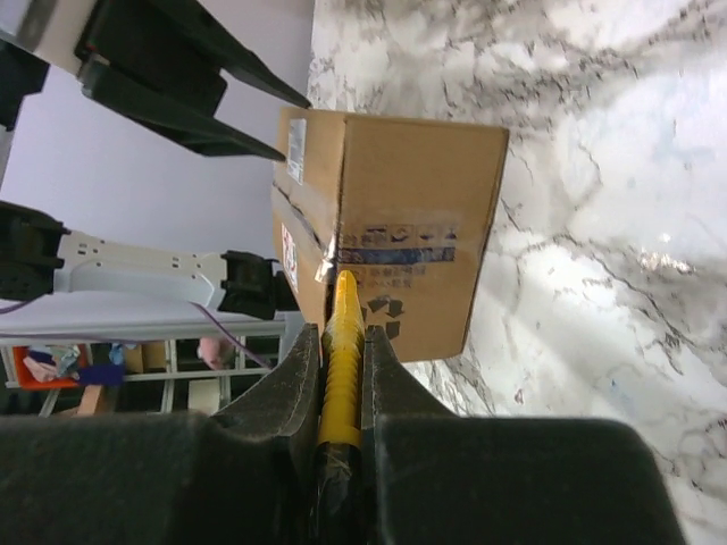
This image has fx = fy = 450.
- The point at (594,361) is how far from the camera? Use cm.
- approx. 19.2 cm
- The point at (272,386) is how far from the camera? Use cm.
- approx. 9.2 cm
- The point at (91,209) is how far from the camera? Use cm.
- approx. 80.9 cm
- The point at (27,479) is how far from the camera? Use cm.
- approx. 3.2 cm
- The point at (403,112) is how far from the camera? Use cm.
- approx. 38.2 cm
